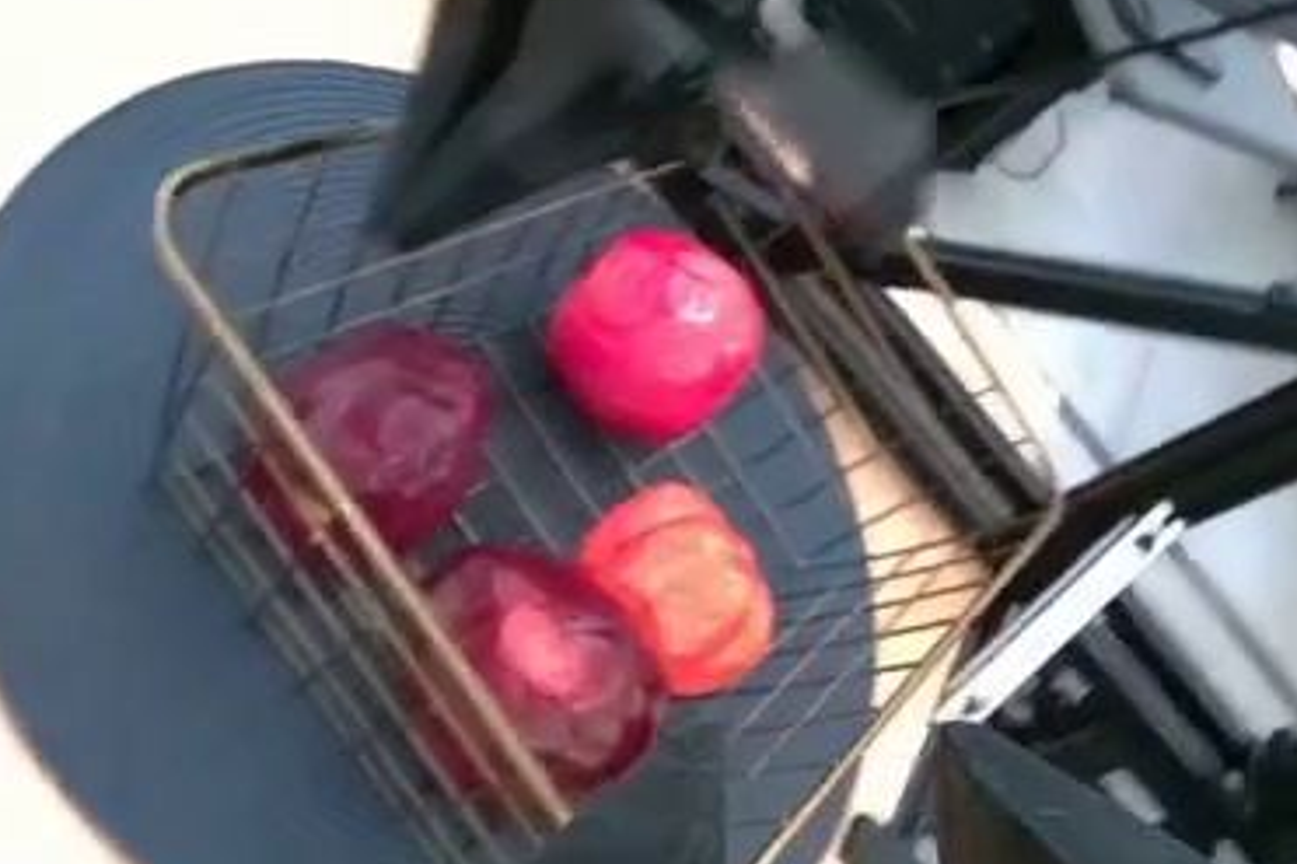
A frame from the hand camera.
The basket near (x=879, y=575) lands on which side, right or left, if the image is flipped side-to-side?
Left.
I want a half-size crop that excludes the part of the basket near (x=879, y=575). Which half do I discard, right or left?
Right.
